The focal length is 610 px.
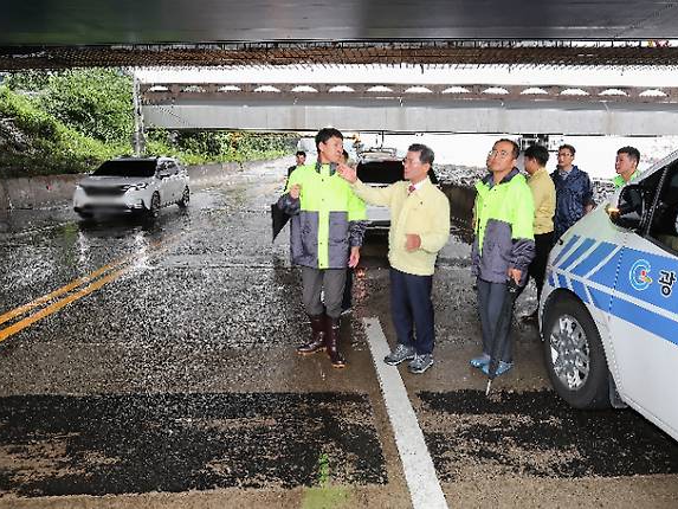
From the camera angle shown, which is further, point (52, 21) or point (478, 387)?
point (52, 21)

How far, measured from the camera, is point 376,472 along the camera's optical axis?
11.6 feet

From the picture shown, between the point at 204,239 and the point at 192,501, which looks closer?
the point at 192,501

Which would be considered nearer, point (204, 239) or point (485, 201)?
point (485, 201)

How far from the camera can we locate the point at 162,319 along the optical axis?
6.66 m

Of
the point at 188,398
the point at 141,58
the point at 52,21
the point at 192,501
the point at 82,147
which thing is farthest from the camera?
the point at 82,147

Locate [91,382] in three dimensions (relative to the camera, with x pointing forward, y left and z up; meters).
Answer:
(4.83, 1.97, -1.02)

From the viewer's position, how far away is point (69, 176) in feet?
73.6

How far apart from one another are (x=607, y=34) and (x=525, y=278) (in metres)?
9.43

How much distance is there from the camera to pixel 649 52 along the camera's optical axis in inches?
573

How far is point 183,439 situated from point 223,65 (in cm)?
1608

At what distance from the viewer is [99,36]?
13.4m

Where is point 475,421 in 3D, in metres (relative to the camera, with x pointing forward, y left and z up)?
(4.23, -0.95, -1.17)

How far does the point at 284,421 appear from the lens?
13.8 ft

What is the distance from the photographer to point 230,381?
491cm

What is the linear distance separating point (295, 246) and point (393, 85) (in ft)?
115

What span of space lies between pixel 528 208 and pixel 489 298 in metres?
0.83

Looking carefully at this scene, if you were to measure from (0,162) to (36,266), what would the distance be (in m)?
15.6

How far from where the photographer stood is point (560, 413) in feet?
14.3

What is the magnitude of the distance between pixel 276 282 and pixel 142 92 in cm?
3391

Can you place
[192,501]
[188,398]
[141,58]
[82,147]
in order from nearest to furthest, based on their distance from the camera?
[192,501], [188,398], [141,58], [82,147]

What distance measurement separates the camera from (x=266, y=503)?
3230mm

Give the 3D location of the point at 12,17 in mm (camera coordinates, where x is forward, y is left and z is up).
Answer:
(11648, 6257, 4545)
